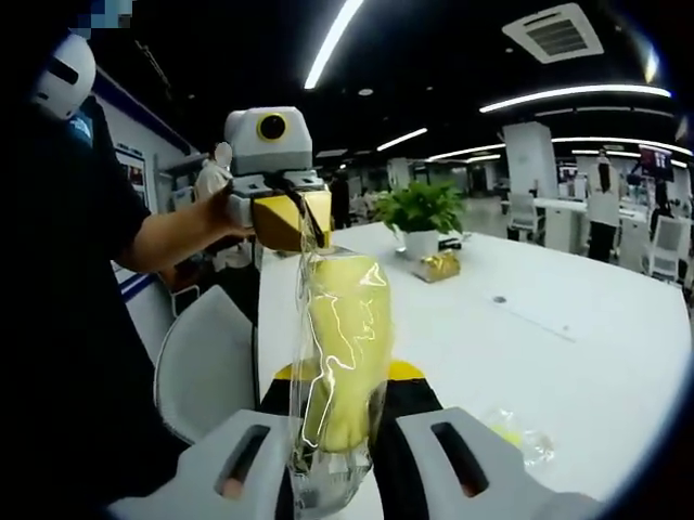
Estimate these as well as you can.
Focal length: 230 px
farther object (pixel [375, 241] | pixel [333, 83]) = pixel [333, 83]
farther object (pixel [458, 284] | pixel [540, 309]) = pixel [458, 284]
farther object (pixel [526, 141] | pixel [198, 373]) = pixel [526, 141]
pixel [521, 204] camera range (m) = 2.64
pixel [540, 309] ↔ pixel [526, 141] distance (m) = 5.61
